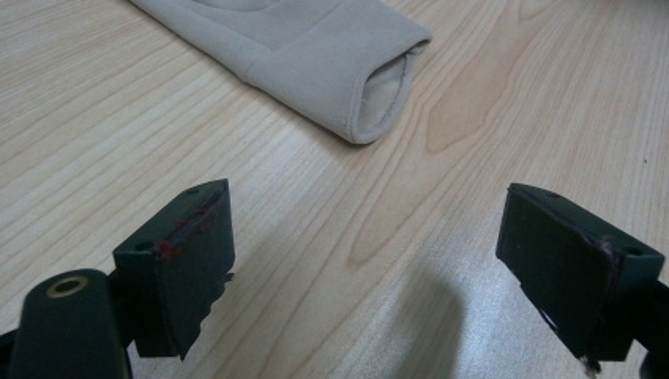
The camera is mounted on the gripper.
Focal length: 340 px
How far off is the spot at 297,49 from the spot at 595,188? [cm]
14.2 cm.

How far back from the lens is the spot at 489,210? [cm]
12.9 cm.

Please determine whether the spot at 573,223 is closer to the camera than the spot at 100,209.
Yes.

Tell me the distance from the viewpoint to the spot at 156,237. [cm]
6.5 cm.

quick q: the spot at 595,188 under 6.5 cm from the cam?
No.

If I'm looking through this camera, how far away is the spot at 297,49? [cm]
15.8 cm.

